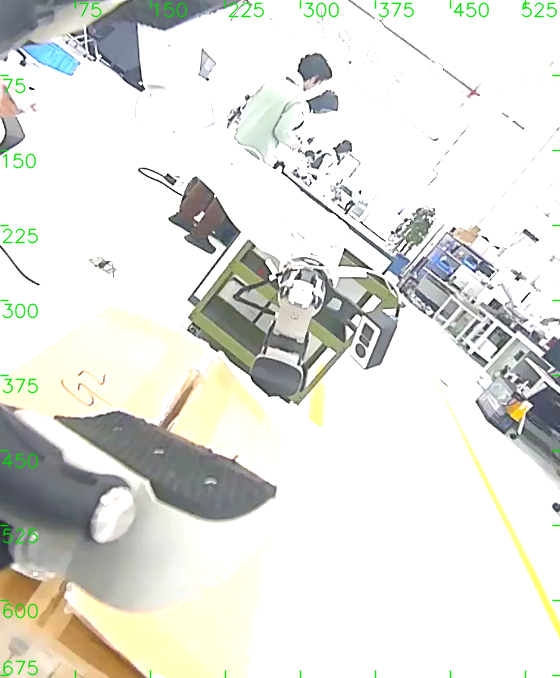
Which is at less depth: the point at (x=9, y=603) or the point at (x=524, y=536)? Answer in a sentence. It's the point at (x=9, y=603).
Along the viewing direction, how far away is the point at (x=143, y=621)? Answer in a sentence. I'd say 0.27 metres.
